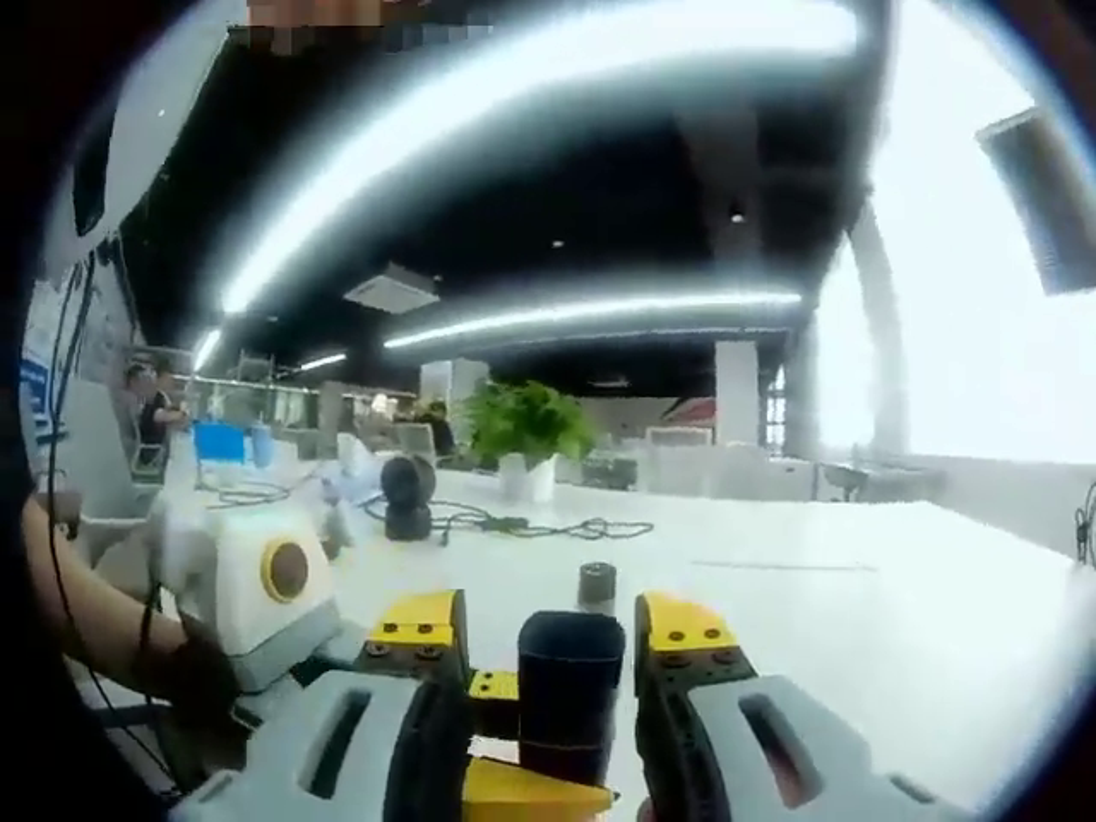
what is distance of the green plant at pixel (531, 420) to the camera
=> Maybe 86.2 centimetres.
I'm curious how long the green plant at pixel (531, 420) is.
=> Looks like 30.4 centimetres.
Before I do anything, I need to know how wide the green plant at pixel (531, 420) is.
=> Close to 21.0 centimetres.
